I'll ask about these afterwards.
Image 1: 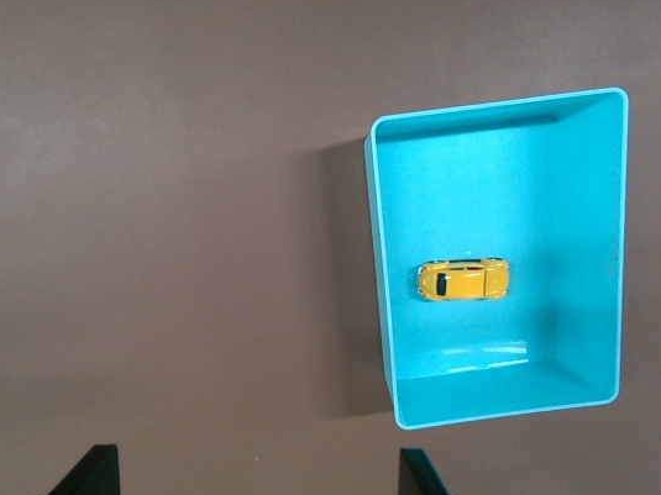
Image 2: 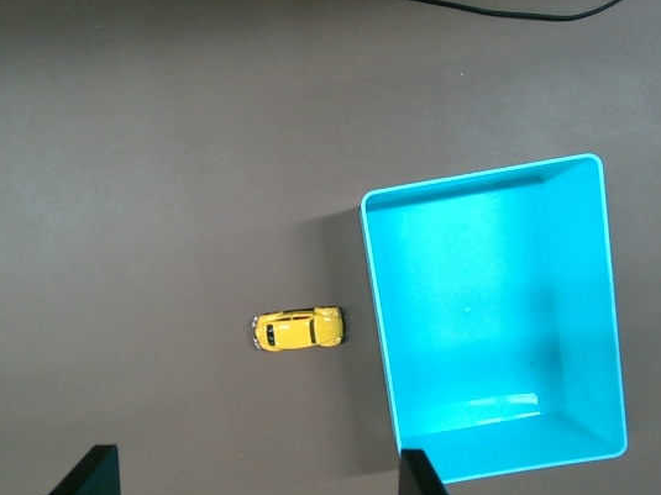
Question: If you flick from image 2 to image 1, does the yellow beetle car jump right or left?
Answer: right

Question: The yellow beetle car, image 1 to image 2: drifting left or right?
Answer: left

